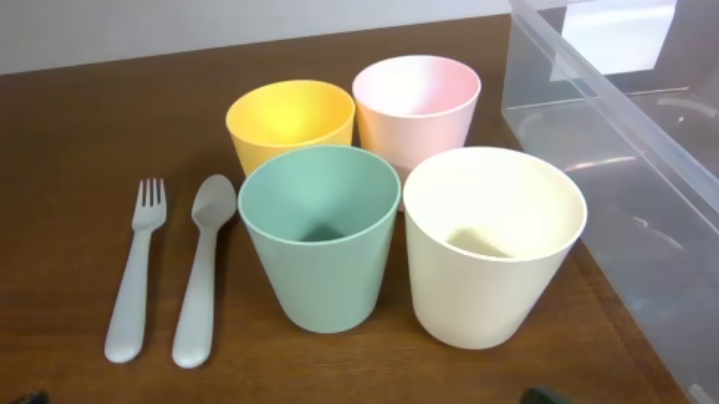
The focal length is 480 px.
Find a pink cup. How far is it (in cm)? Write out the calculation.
Position in the image: (416, 90)
Endpoints: (361, 140), (471, 69)
Apparent size = √((471 − 361)² + (140 − 69)²) = 131 px
Actual size ≈ 8.0 cm
Depth = focal length × actual size / apparent size = 480 × 8.0 / 131 = 29.3 cm
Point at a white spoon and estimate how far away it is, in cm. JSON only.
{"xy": [212, 208], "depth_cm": 35.2}
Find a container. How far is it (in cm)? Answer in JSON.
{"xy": [635, 155], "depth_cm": 22.3}
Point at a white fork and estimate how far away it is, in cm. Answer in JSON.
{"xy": [124, 332], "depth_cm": 28.4}
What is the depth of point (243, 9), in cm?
55.6
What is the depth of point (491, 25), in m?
0.535
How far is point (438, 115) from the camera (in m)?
0.263
